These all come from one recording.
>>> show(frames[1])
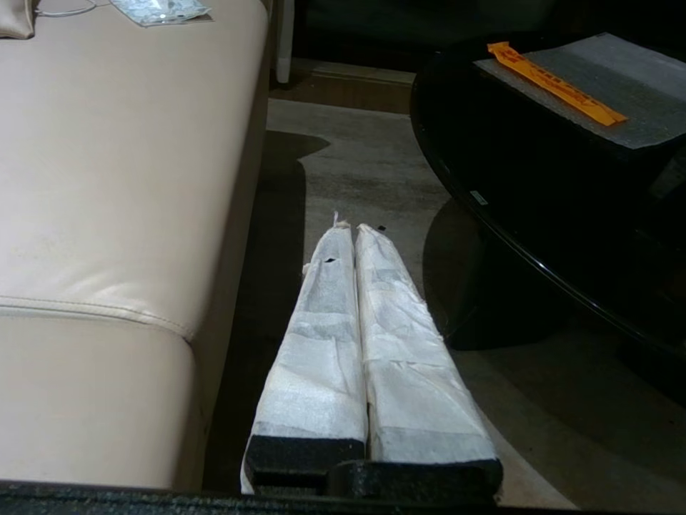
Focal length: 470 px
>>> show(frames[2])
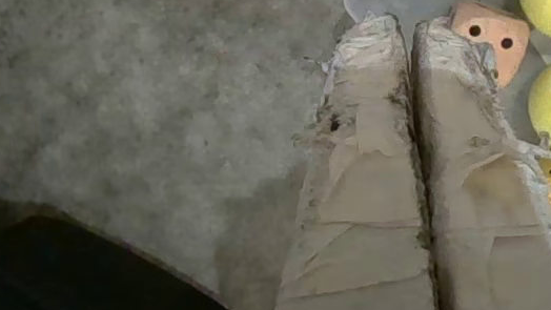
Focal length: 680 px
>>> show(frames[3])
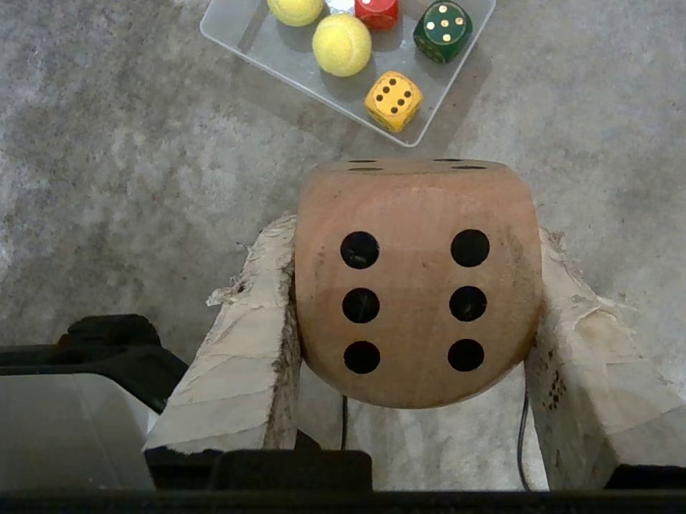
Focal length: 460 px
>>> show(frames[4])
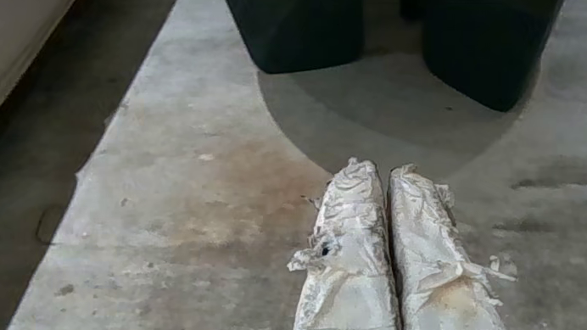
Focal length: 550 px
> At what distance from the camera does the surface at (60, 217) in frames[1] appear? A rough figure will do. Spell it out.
Seventeen inches.
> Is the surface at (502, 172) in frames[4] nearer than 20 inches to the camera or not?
No.
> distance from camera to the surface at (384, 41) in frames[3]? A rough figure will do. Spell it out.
Twenty-one inches.
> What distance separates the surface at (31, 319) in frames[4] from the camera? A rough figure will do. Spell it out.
Thirty-four inches.
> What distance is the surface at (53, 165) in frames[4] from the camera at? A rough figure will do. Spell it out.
Forty-four inches.
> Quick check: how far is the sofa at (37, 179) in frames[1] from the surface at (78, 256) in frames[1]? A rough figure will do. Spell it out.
Five inches.
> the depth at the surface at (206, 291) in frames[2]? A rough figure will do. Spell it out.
Twenty-two inches.
